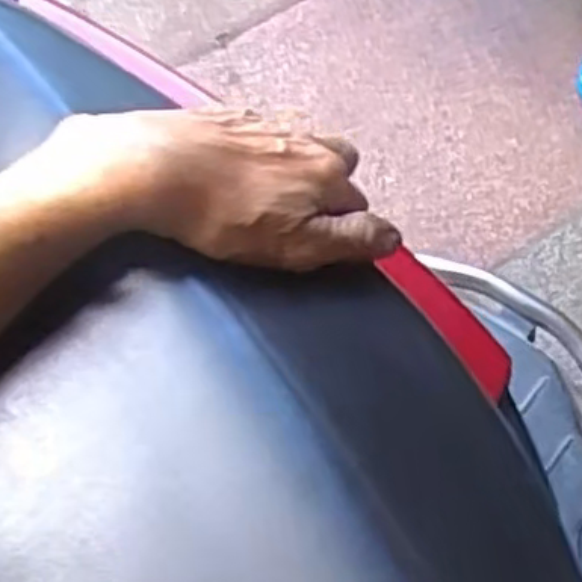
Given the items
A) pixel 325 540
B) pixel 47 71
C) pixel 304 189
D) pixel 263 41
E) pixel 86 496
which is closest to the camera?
pixel 325 540

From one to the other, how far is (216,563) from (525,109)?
3.564 ft

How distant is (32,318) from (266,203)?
0.10 meters

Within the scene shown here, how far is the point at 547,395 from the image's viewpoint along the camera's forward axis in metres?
0.70

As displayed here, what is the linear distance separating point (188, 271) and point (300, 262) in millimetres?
47

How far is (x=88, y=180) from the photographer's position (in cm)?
37.4

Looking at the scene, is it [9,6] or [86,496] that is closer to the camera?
[86,496]

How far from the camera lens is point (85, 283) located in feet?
1.28

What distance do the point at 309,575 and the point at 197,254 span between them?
0.440ft

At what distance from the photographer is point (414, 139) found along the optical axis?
1.33 m

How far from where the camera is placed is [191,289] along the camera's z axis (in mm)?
393

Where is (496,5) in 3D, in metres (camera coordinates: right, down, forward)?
(0.293, -0.407, 1.388)

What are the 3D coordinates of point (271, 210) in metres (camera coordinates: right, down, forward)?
(-0.007, -0.032, 0.395)

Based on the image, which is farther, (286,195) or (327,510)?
(286,195)

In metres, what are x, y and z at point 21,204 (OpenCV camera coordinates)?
(-0.096, -0.031, 0.371)

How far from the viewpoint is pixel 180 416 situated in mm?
372

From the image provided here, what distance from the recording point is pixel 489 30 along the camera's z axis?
1.37 meters

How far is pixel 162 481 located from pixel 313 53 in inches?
43.90

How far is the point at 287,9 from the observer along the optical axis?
4.720 feet

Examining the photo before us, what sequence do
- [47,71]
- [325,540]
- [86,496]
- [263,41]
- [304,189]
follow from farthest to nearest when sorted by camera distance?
[263,41], [47,71], [304,189], [86,496], [325,540]

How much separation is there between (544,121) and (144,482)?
1.05 meters

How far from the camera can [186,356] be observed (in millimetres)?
379

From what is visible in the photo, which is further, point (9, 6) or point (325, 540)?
point (9, 6)
